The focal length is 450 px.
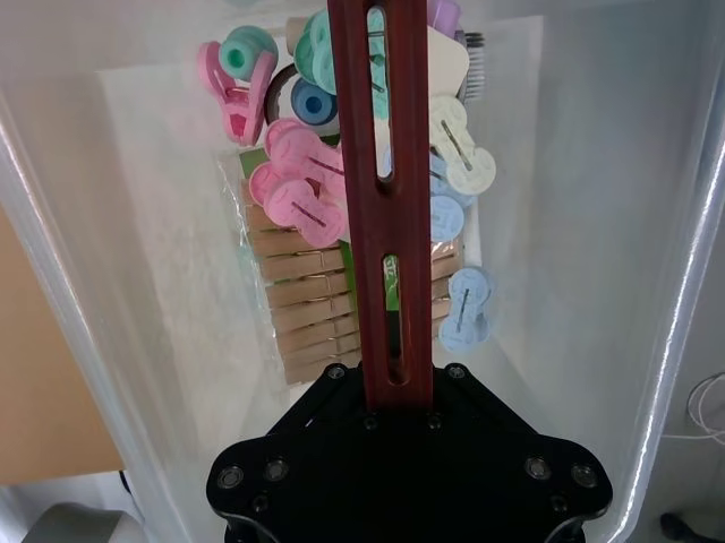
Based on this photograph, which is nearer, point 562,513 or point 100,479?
point 562,513

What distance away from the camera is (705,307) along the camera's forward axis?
44.64 inches

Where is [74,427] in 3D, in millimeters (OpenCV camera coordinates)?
(-278, 151, 429)

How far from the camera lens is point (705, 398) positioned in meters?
1.15

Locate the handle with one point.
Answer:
(383, 192)

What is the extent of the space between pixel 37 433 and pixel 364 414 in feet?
1.47

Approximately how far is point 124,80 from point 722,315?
1400 mm

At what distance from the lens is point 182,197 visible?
328 mm

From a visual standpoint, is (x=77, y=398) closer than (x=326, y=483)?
No

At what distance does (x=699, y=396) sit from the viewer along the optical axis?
1145mm

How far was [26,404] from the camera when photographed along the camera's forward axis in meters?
0.41

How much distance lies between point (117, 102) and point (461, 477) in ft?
1.03

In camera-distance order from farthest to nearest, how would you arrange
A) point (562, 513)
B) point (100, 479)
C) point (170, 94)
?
1. point (100, 479)
2. point (170, 94)
3. point (562, 513)

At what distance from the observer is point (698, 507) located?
4.171ft

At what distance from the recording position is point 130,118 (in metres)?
0.30

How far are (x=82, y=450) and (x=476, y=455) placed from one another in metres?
0.47

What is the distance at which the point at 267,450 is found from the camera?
11.7 centimetres

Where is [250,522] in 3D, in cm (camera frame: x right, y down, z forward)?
(-2.5, 5.7, 10.0)
